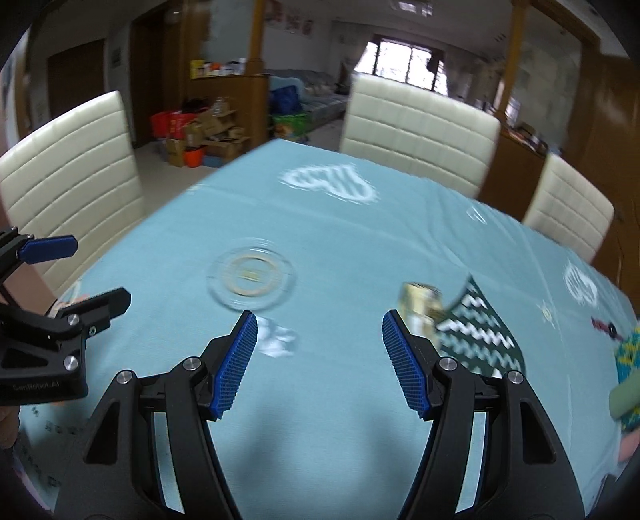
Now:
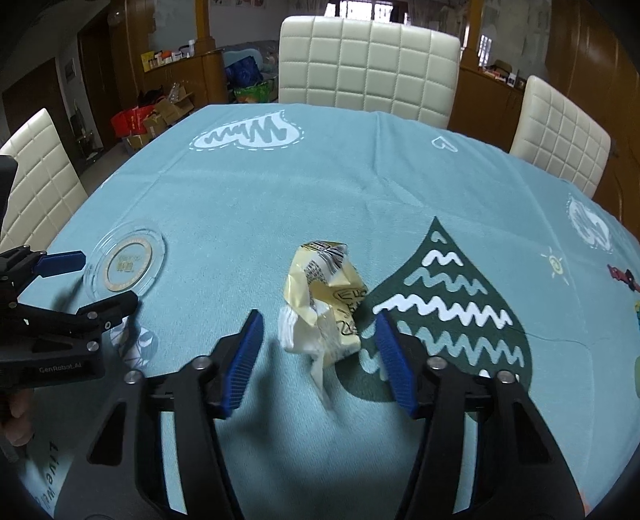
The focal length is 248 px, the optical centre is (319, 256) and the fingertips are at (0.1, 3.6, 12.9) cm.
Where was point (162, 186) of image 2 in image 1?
[266, 212]
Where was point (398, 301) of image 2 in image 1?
[450, 323]
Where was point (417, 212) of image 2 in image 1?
[460, 269]
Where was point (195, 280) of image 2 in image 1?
[324, 298]
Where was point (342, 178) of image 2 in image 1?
[413, 238]
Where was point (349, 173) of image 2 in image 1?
[416, 235]
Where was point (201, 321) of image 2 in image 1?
[336, 328]
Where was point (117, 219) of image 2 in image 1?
[228, 233]
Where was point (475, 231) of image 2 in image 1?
[494, 286]
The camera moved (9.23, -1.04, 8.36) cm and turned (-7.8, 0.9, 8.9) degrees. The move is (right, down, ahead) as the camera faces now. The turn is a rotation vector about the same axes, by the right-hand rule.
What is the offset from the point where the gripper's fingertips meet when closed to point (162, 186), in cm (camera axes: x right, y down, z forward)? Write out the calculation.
Match in image 1: (266, 212)
Lens distortion: too large to triangulate
Depth ~ 23.2 cm
Right of the camera ~ -17.9 cm
Down from the camera ~ -8.0 cm
Offset = (right, down, depth) - fingertips = (-17.9, -8.0, 23.2) - (0.1, 3.6, 12.9) = (-18.0, -11.6, 10.3) cm
Between the fingers? no
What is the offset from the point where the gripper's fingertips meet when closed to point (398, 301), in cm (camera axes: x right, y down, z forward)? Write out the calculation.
Match in image 1: (450, 323)
Lens distortion: too large to triangulate
Depth ~ 15.2 cm
Right of the camera ~ 5.1 cm
Down from the camera ~ 2.9 cm
Offset = (right, down, depth) - fingertips = (5.1, 2.9, 15.2) - (0.1, 3.6, 12.9) = (5.0, -0.7, 2.3) cm
Between the fingers? no
